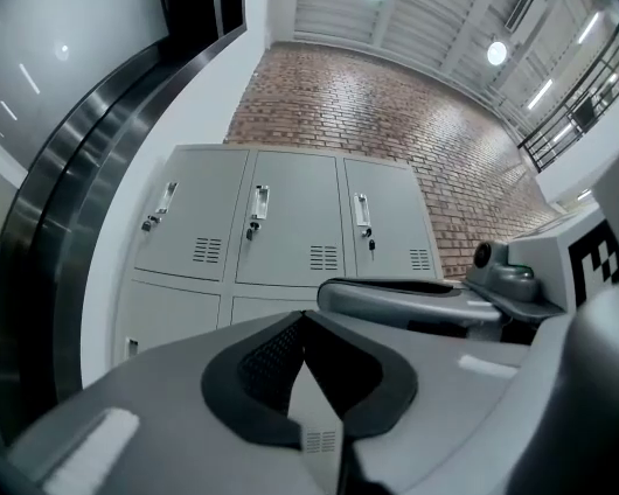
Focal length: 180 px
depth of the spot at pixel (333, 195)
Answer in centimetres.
About 48.8 cm

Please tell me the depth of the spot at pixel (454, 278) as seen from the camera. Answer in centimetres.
About 96.1 cm

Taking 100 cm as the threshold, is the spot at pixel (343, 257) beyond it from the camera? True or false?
False

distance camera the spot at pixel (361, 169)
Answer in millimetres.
About 542 mm

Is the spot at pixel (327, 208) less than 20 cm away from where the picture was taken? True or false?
False

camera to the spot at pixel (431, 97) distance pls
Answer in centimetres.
About 195.4 cm

